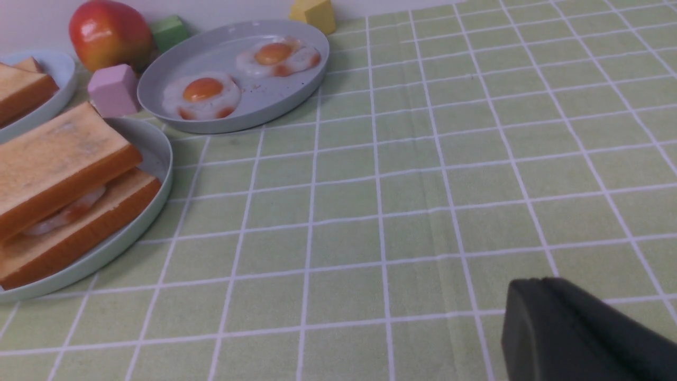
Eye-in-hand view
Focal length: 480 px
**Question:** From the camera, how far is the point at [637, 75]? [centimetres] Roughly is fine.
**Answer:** Approximately 39 cm.

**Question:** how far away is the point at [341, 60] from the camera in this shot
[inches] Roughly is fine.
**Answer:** Approximately 19 in.

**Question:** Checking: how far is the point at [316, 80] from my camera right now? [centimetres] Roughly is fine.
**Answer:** Approximately 44 cm.

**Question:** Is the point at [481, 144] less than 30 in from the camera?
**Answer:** Yes.

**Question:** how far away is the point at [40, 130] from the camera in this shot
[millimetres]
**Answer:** Approximately 385 mm.

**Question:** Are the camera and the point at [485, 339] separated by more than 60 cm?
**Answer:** No.

